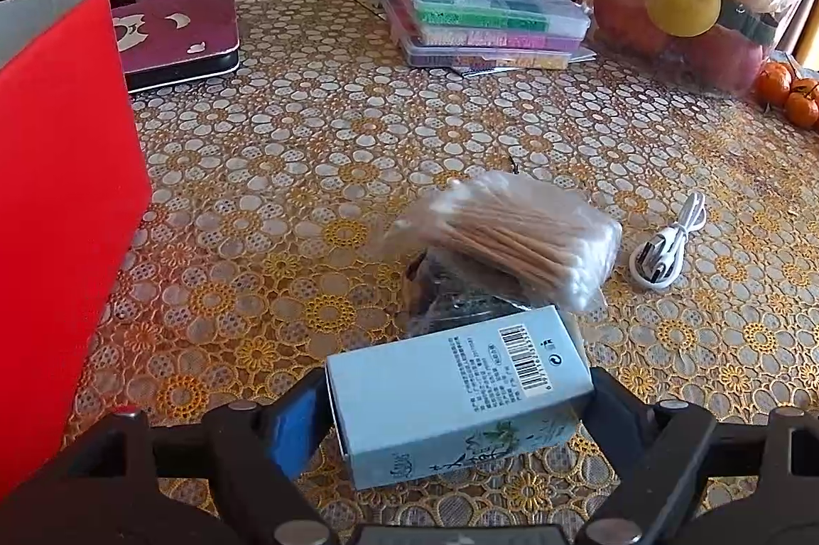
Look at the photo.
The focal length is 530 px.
If the camera pans right, does the maroon case at (180, 35) leave the frame later or earlier than whatever is at the centre right now?
Answer:
earlier
The red box at (23, 191) gets reached by a sideways scan starting at the image centre if the scan goes which way, left or right?
Answer:
left
